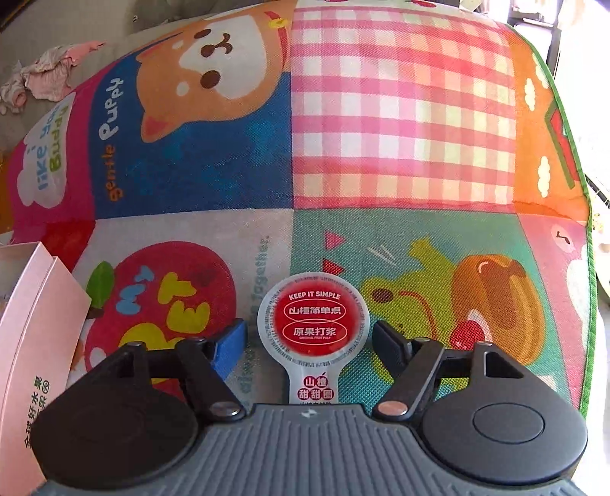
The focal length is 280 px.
Which object, pixel column 525, row 369 or pixel column 254, row 232, has more distance to the camera?
=> Pixel column 254, row 232 is further away.
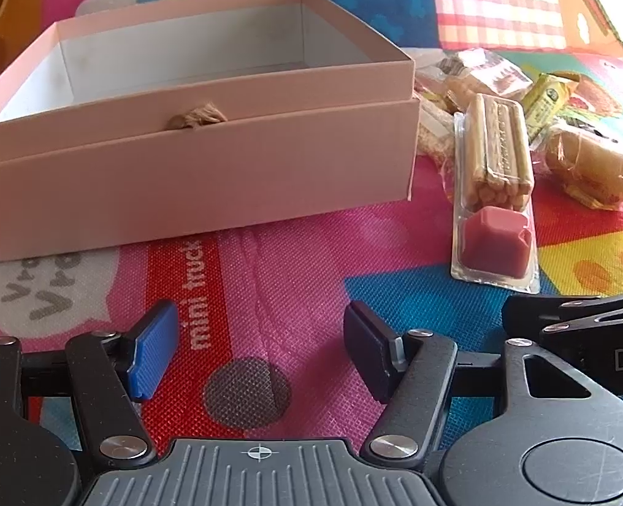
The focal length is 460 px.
Which object, pixel column 295, row 295 or pixel column 61, row 410, has more distance to the camera?
=> Pixel column 295, row 295 is further away.
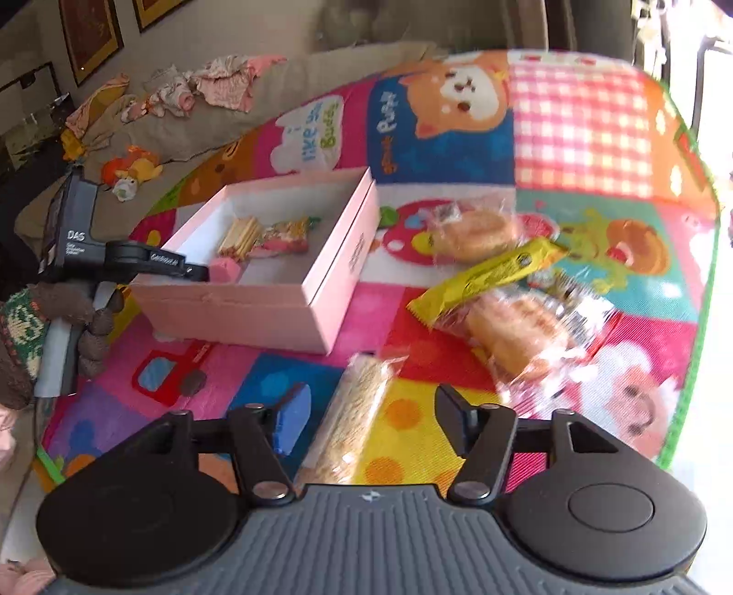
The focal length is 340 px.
Which object, pixel column 204, row 173 or pixel column 456, row 288, has more distance to the camera?
=> Pixel column 204, row 173 is further away.
